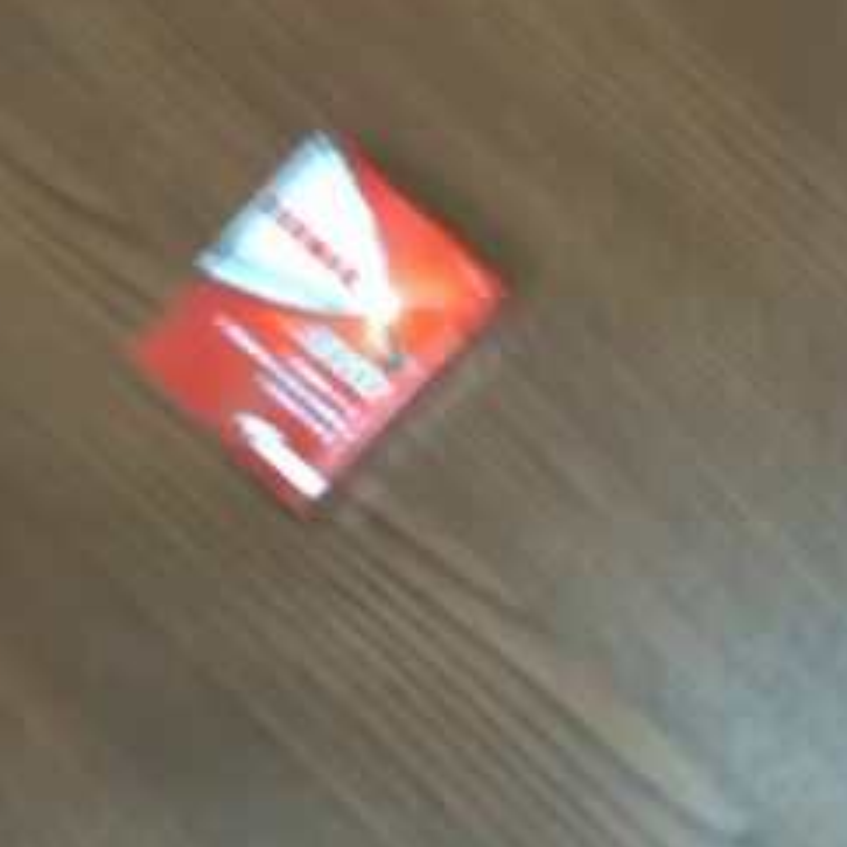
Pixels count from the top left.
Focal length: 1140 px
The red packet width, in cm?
8.4 cm.
